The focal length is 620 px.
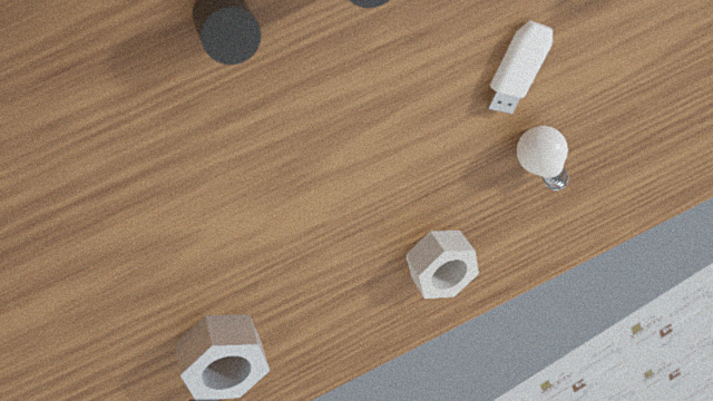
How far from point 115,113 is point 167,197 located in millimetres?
44

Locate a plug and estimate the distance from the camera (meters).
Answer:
(519, 66), 0.271 meters

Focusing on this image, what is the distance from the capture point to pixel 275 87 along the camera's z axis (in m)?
0.245

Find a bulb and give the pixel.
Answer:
[544,155]

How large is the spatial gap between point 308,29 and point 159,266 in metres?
0.124

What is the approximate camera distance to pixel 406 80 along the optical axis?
264 mm

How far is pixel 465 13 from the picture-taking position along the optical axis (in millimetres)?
255

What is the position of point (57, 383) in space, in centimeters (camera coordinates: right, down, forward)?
(-14.3, 8.7, 29.6)

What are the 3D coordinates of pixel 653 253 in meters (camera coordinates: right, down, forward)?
(0.198, 0.035, 0.414)

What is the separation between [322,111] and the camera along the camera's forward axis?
259 millimetres

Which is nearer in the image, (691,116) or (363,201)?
(363,201)

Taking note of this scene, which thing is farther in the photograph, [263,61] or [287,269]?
[287,269]

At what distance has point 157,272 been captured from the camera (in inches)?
10.95

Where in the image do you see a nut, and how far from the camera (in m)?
(216, 344), 0.290 m

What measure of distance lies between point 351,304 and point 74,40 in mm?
192

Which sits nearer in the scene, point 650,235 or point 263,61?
point 263,61

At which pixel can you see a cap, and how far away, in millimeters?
(226, 30), 204 millimeters

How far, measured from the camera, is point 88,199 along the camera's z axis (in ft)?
0.805

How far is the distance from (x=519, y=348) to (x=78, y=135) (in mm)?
317

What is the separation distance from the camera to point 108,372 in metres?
0.304

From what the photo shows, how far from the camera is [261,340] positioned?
1.076ft
